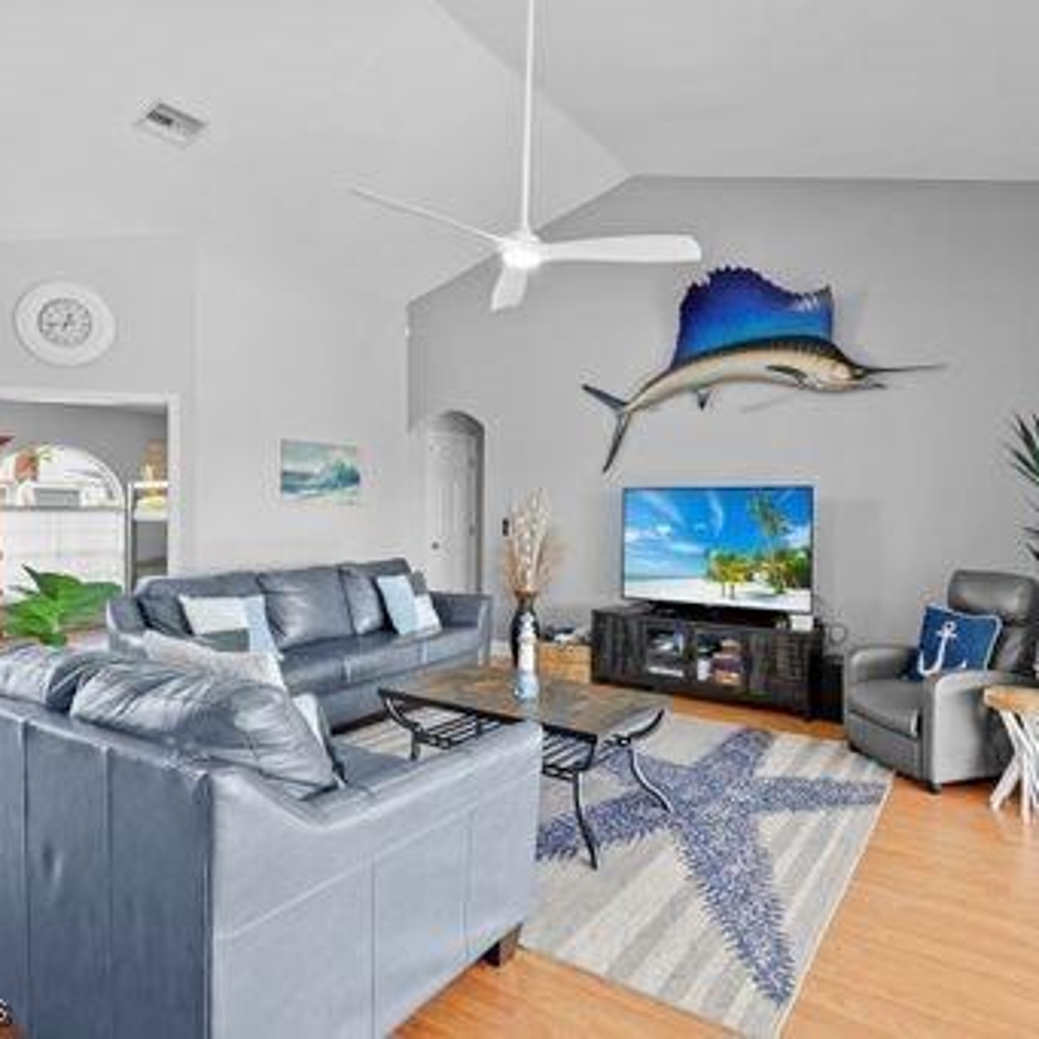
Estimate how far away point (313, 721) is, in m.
2.24
